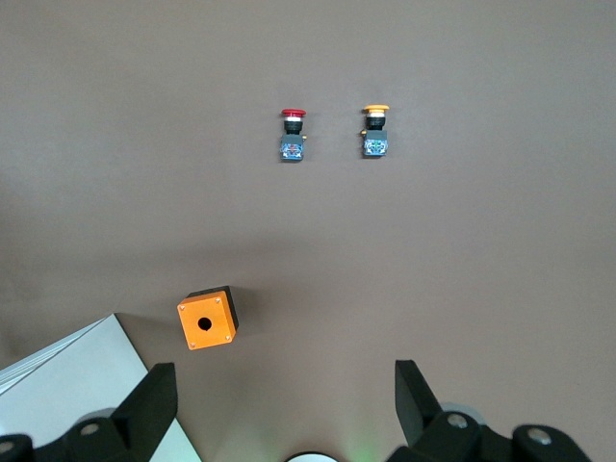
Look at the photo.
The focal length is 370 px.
distance from the surface at 531,80 to the surface at 542,441 is roughly 646 millimeters
From the surface at 169,23 to the surface at 148,154 it is 206 millimeters.
Straight-line distance, the surface at 204,321 to the surface at 438,237: 410 millimeters.
From where the picture was taken, the surface at 531,80 is about 586 millimeters away.
The camera's distance to the surface at 310,182 is greater than its distance to the surface at 542,441 by 522 millimeters.
